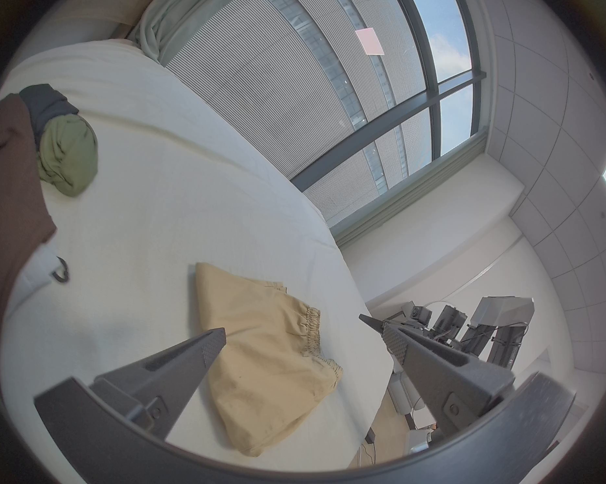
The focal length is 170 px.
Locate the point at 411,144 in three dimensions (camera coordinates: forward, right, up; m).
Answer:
(1.432, 1.120, 1.012)

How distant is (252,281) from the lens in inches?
12.10

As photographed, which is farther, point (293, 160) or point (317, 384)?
point (293, 160)

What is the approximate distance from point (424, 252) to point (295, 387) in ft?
6.798

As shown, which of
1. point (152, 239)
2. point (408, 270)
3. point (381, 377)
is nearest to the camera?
point (152, 239)

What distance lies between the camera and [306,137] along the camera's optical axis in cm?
120.3

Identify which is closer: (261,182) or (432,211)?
(261,182)

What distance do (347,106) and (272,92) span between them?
1.907 ft

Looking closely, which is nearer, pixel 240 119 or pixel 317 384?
pixel 317 384

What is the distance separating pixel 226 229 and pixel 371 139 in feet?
4.592

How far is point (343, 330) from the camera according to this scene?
1.769 feet

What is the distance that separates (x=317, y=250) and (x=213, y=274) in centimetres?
61.9

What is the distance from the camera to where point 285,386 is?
0.179 meters

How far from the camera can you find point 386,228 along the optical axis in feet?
6.550

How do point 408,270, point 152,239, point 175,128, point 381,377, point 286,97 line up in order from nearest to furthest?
point 152,239, point 175,128, point 381,377, point 286,97, point 408,270

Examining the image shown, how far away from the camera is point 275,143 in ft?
3.825

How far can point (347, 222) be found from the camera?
72.35 inches

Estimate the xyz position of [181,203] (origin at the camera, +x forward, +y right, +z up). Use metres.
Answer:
(0.261, -0.219, 0.071)

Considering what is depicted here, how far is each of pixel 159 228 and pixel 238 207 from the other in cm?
23.2

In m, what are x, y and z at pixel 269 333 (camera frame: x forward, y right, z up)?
(0.223, -0.048, -0.131)

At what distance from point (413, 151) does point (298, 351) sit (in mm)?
2092

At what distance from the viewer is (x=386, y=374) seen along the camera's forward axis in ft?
2.152

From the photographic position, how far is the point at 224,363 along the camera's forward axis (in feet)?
0.480
